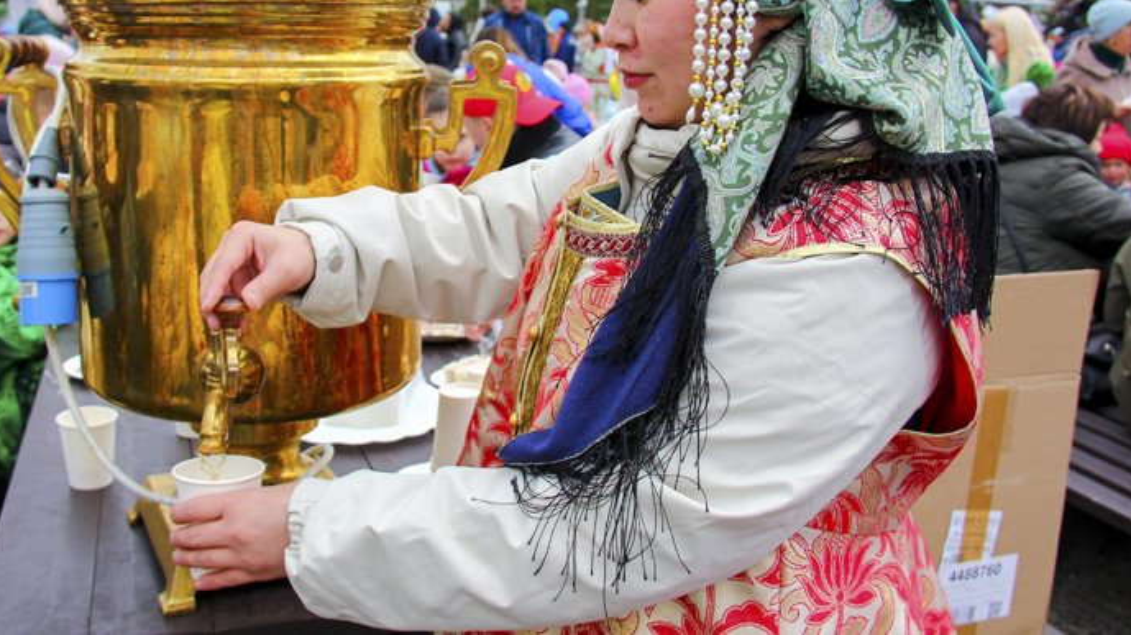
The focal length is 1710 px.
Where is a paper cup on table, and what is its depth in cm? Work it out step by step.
Position in the image: (215, 479)
Endpoints: (179, 499), (255, 458)
Size in pixels = √((255 − 179)² + (499 − 458)²) = 86 px
True size ≈ 7.0 cm
Depth = focal length × true size ÷ size in pixels = 1710 × 7.0 ÷ 86 = 139.2 cm
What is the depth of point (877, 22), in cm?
126.4
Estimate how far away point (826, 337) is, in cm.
121.3
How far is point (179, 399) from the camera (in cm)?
150.1
